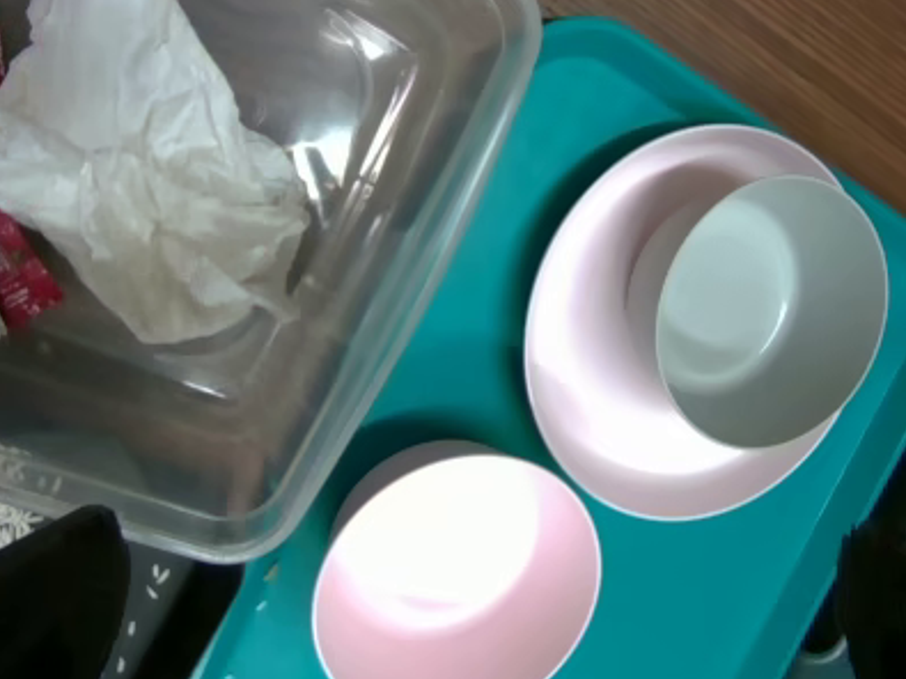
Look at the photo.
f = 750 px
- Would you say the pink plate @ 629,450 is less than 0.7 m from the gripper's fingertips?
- yes
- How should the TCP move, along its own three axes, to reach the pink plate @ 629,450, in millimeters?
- right 69 mm, then down 157 mm, then forward 216 mm
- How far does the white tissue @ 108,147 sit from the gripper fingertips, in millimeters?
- 205 mm
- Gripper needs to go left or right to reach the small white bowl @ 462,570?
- left
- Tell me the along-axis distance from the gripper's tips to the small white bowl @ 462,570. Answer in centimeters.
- 17.7 cm
